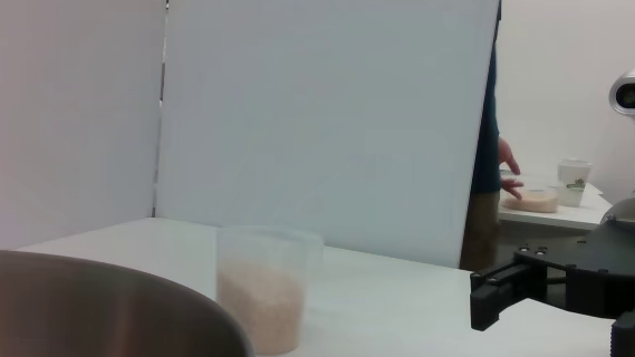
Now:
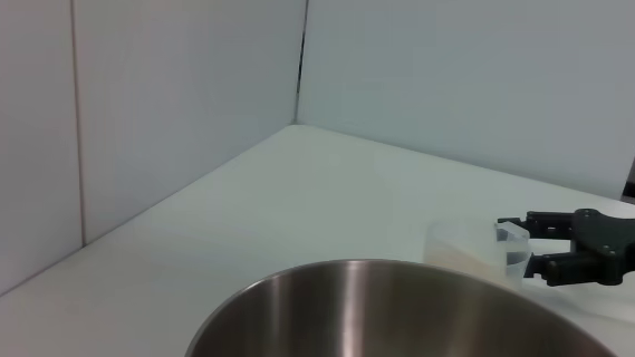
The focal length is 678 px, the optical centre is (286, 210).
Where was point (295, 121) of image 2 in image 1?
[153, 214]
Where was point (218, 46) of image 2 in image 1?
[53, 114]
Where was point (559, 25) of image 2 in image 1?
[380, 109]
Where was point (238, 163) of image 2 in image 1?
[79, 239]
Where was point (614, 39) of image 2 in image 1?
[428, 119]
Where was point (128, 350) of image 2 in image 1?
out of view
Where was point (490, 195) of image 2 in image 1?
[329, 263]
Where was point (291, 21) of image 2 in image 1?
[143, 116]
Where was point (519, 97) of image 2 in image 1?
[354, 178]
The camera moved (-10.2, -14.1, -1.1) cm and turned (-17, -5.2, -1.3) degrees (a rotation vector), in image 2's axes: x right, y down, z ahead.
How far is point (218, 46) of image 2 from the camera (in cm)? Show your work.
Match in image 1: (53, 114)
Lens distortion: small
With the camera's turn undone = (53, 114) rotated by (17, 5.2, 1.3) degrees = (107, -106)
Shift in y = -106 − 46 = -152 px
Pixels from centre = -106 − 210 = -316 px
Depth = (focal length × move down − pixels from centre × move ahead) / shift = (678 × (-14.1) − (-316) × (-1.1)) / (-152) = (-9559.8 − 347.6) / (-152) = -9907.4 / (-152) = 65.2 cm
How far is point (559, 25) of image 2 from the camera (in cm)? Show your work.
Match in image 1: (380, 109)
Lens distortion: small
With the camera's turn undone = (380, 109) rotated by (17, 5.2, 1.3) degrees = (461, -114)
Shift in y = -114 − 25 = -139 px
Pixels from centre = -114 − 210 = -324 px
Depth = (focal length × move down − pixels from centre × move ahead) / shift = (678 × (-14.1) − (-324) × (-1.1)) / (-139) = (-9559.8 − 356.4) / (-139) = -9916.2 / (-139) = 71.3 cm
